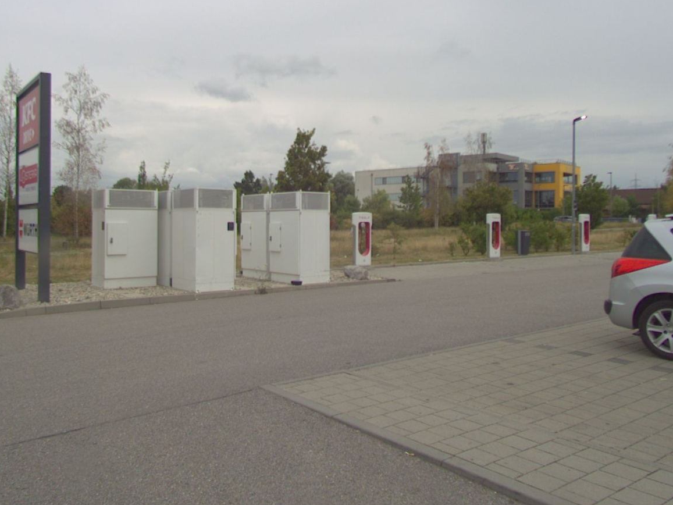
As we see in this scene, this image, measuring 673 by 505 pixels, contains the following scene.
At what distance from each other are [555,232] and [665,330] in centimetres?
2870

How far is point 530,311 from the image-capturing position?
9869 mm

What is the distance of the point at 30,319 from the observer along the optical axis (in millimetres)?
10063

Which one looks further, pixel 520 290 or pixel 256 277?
pixel 256 277

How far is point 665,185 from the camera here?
6193 cm

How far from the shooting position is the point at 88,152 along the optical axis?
29682 millimetres

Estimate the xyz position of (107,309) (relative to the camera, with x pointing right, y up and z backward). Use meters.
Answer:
(-4.42, -1.08, -10.92)

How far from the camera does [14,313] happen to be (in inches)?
393

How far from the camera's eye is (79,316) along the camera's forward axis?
33.8 ft

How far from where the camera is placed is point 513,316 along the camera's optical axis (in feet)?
30.6

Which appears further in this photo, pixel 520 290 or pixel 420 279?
pixel 420 279

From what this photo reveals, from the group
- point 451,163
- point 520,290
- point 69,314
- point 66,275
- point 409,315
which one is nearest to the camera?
point 409,315

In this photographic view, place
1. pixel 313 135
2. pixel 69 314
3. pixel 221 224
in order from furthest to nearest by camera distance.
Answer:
pixel 313 135 → pixel 221 224 → pixel 69 314

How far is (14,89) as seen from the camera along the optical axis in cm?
2852

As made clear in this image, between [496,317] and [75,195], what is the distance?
2576 centimetres

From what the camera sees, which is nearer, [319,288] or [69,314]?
[69,314]

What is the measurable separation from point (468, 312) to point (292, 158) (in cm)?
2011

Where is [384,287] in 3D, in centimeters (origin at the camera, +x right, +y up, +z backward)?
(121, -87, -1522)

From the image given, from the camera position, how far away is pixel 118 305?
11064 mm

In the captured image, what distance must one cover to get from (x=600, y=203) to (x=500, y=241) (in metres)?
38.8

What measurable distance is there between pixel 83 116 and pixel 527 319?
26874mm

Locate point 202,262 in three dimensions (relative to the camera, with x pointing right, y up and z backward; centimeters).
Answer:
(-291, -21, -1240)

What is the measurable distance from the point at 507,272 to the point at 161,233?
11986 millimetres
